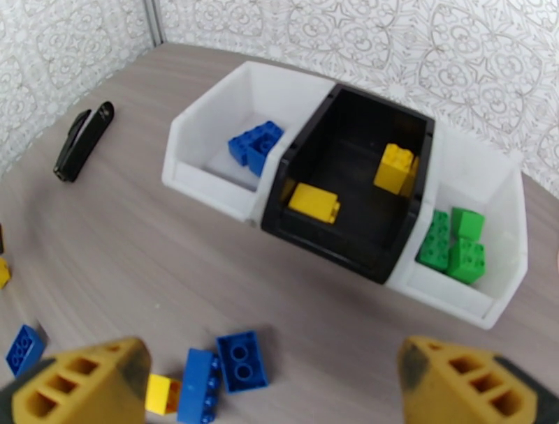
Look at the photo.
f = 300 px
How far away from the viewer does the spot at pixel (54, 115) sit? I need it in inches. 18.9 in
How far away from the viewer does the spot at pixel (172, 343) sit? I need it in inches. 9.0 in
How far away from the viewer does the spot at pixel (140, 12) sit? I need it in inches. 20.6 in
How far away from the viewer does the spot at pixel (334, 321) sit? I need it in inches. 9.4 in
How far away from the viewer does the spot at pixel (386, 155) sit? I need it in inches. 11.4 in
